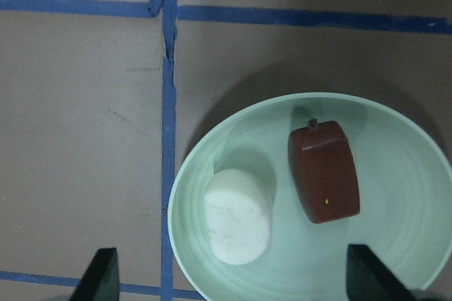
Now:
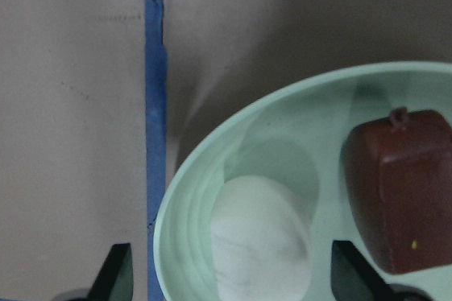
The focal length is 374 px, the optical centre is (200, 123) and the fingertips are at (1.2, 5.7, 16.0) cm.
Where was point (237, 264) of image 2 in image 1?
[222, 223]
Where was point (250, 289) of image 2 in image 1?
[231, 240]
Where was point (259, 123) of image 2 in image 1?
[234, 133]
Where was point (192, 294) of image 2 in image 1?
[194, 260]
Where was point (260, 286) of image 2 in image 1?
[238, 238]
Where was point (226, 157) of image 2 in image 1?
[214, 156]
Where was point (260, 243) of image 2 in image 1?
[236, 206]
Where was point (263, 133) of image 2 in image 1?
[238, 139]
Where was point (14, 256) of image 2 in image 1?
[63, 238]
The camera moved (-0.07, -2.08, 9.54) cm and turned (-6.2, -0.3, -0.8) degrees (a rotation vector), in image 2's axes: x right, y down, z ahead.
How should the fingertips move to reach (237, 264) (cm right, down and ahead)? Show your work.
In image 1: (222, 223)
Lens distortion: small
Without the rotation = (222, 223) rotated by (6.2, 0.3, 0.8) degrees = (222, 181)
Parallax in y = 181 - 264 = -83 px
Pixels from centre = 181 - 123 = 58 px
Depth = (focal length * move down - pixels from centre * move ahead) / parallax = (374 * (-2.08) - 58 * 9.54) / (-83) = (-777.92 - 553.32) / (-83) = -1331.24 / (-83) = 16.0 cm
Right of the camera = (x - centre x) * depth / focal length = (237 - 200) * 16.0 / 374 = 1.6 cm
Down from the camera = (y - centre y) * depth / focal length = (264 - 123) * 16.0 / 374 = 6.0 cm
Offset = (right, down, depth) - fingertips = (1.6, 6.0, 16.0) - (1.2, 5.7, 16.0) = (0.4, 0.3, 0.0) cm
Between the fingers? yes
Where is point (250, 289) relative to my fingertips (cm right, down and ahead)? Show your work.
In image 1: (231, 240)
Lens distortion: small
Without the rotation = (231, 240) rotated by (6.2, 0.3, 0.8) degrees = (231, 197)
Parallax in y = 197 - 289 = -92 px
Pixels from centre = 197 - 123 = 74 px
Depth = (focal length * move down - pixels from centre * move ahead) / parallax = (374 * (-2.08) - 74 * 9.54) / (-92) = (-777.92 - 705.96) / (-92) = -1483.88 / (-92) = 16.1 cm
Right of the camera = (x - centre x) * depth / focal length = (250 - 200) * 16.1 / 374 = 2.2 cm
Down from the camera = (y - centre y) * depth / focal length = (289 - 123) * 16.1 / 374 = 7.1 cm
Offset = (right, down, depth) - fingertips = (2.2, 7.1, 16.1) - (1.2, 5.7, 16.0) = (1.0, 1.4, 0.1) cm
Between the fingers? maybe
